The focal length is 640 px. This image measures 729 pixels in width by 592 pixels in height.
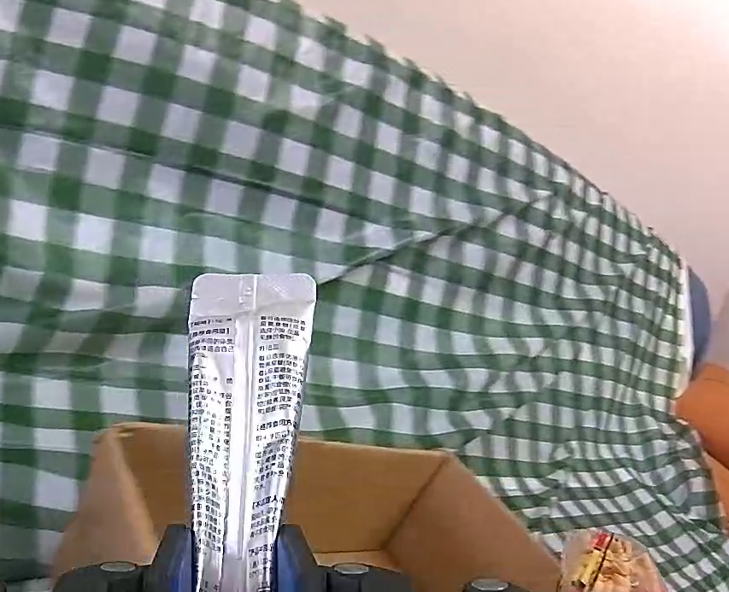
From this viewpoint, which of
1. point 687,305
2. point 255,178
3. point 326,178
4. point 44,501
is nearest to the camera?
point 44,501

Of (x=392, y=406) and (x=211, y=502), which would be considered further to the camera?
(x=392, y=406)

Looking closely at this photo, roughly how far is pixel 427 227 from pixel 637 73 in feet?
2.425

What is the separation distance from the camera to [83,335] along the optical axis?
0.504 m

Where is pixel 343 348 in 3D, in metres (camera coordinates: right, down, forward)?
(-0.024, 0.058, 0.701)

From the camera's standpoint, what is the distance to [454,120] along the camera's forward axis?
784 mm

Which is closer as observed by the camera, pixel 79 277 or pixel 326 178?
pixel 79 277

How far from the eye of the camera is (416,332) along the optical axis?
766 millimetres

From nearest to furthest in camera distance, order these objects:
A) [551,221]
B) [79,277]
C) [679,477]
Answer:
[79,277] < [551,221] < [679,477]

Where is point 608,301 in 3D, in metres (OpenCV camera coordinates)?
(0.439, -0.002, 1.078)

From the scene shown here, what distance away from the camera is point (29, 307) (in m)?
0.469

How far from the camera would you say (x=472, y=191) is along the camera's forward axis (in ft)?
2.648

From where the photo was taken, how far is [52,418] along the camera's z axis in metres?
0.474

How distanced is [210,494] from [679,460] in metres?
1.238

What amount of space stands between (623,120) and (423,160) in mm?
653

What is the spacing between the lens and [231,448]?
0.479 feet

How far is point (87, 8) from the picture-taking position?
0.479 meters

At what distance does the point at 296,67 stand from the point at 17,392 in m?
0.416

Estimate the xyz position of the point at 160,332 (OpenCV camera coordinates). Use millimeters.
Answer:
(-186, 32, 560)

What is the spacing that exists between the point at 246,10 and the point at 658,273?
0.999m

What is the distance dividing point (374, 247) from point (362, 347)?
113 millimetres

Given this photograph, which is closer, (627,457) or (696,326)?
(627,457)

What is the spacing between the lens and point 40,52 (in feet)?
1.510
